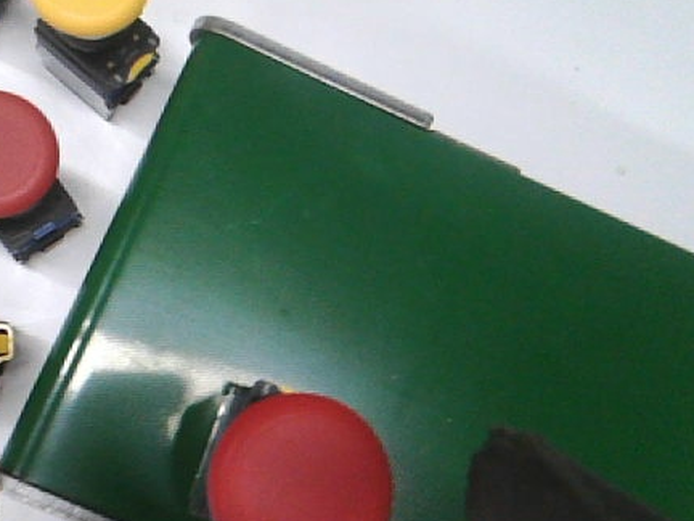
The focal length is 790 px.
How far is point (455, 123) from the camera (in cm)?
32.7
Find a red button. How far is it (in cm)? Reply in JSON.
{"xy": [301, 489], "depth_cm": 14.8}
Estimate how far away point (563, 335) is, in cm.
24.8
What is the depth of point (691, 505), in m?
0.246
